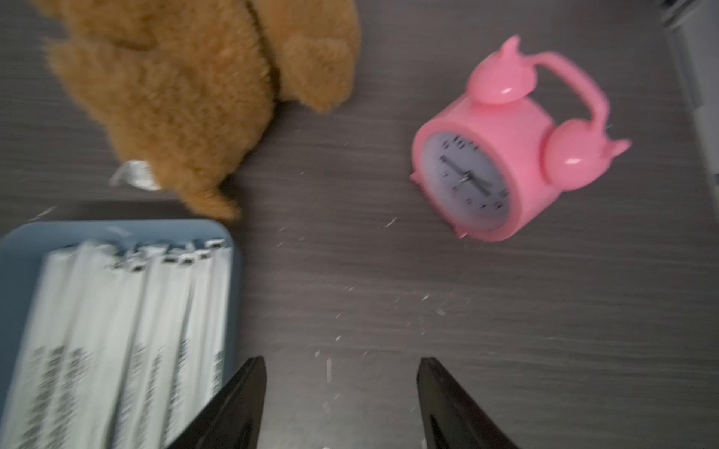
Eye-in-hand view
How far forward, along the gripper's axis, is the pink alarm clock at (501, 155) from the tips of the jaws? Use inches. 3.5
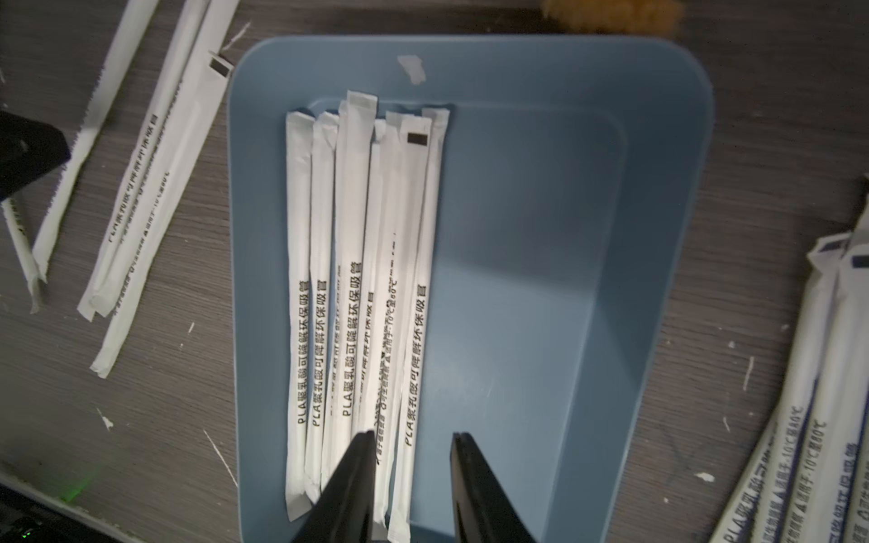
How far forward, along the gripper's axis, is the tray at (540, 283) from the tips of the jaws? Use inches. 2.8
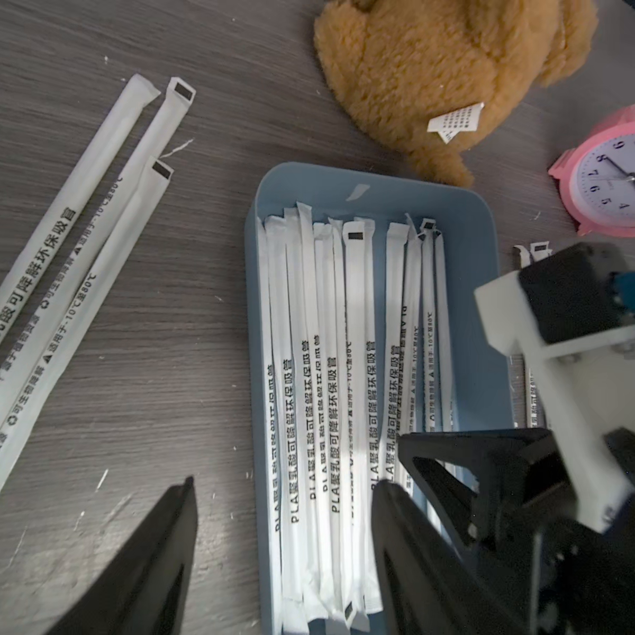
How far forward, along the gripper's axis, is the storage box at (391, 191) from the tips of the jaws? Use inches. 7.0
